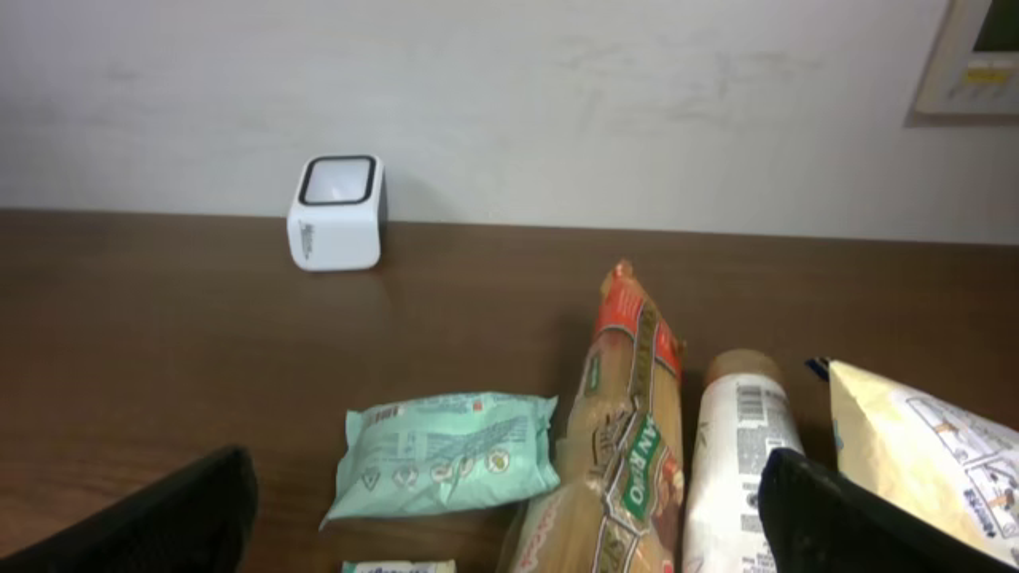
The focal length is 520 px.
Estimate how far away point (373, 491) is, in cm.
26.0
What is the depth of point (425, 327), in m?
0.442
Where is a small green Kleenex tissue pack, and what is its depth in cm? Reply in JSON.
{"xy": [448, 452], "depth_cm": 27.8}
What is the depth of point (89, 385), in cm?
38.0
